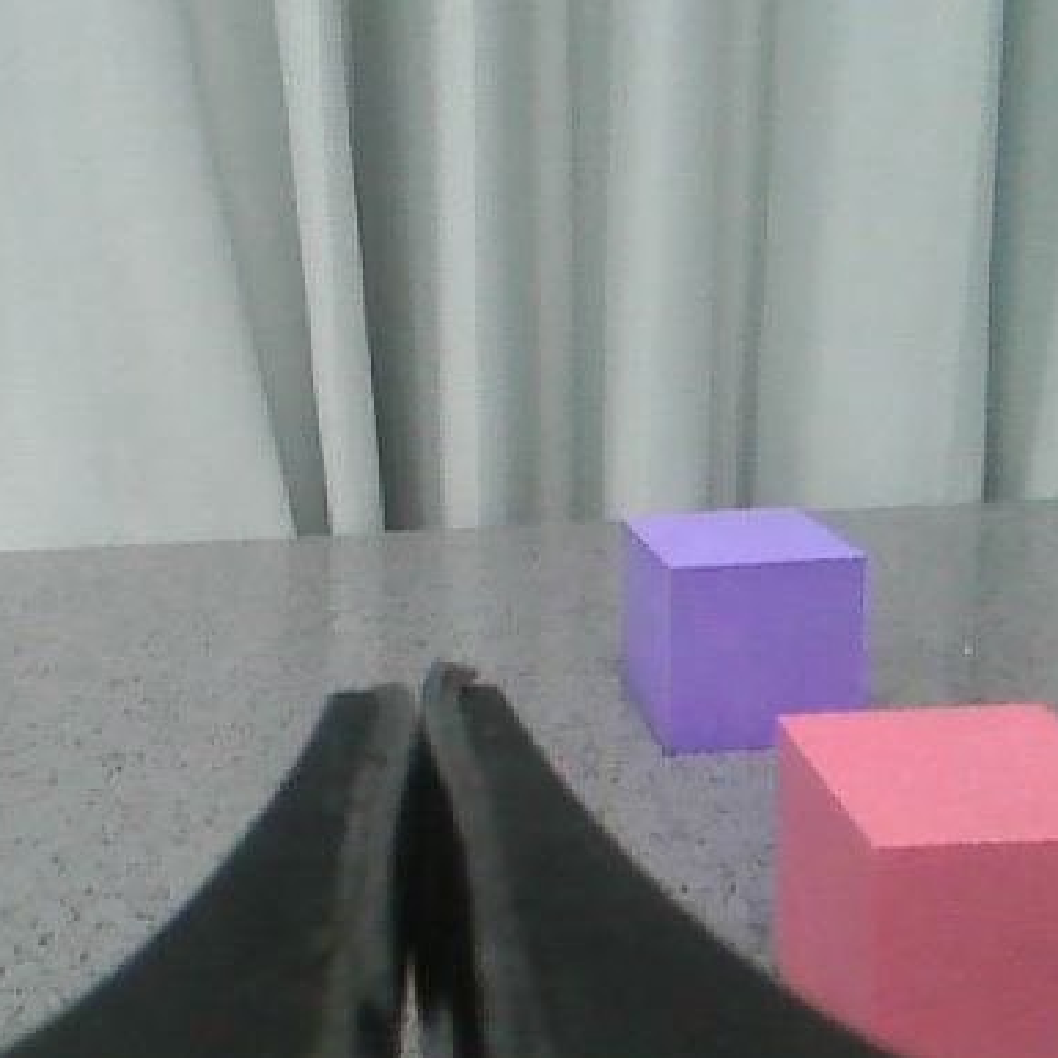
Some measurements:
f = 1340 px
> width check, the purple cube at (x=743, y=600) vs 20 centimetres: is it wider
(yes/no)
no
